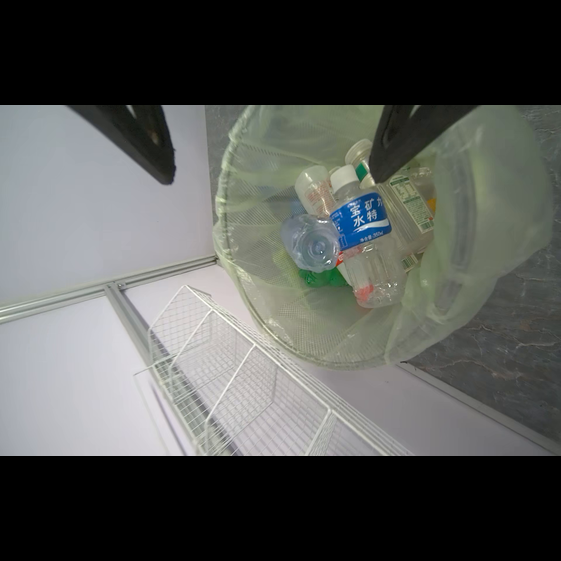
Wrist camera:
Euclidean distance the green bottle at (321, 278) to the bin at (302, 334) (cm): 10.4
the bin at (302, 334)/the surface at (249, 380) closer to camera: bin at (302, 334)
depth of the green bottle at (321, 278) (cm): 32.7
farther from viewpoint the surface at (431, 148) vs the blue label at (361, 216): blue label at (361, 216)
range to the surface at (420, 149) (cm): 7.1
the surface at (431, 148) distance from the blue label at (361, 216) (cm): 10.3
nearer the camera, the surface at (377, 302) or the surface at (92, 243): surface at (377, 302)
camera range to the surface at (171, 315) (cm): 55.0
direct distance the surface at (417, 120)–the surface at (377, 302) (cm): 20.0
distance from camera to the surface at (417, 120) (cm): 6.6
